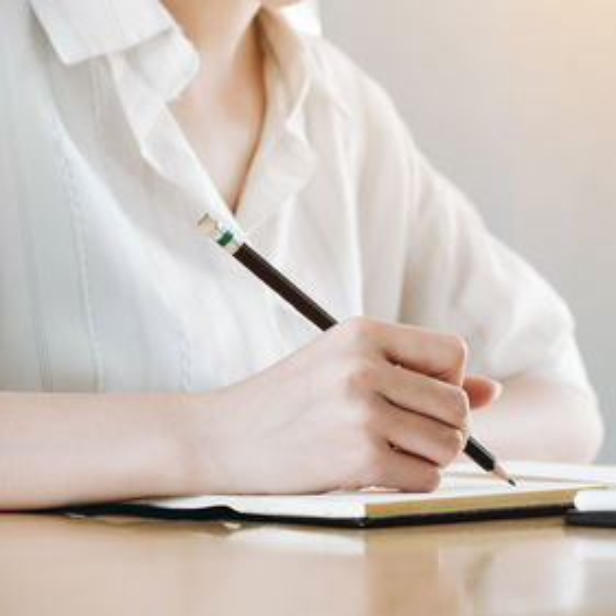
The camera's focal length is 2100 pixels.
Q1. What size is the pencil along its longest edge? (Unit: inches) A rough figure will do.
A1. About 8in

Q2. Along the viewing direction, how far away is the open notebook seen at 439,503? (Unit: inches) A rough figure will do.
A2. About 39in

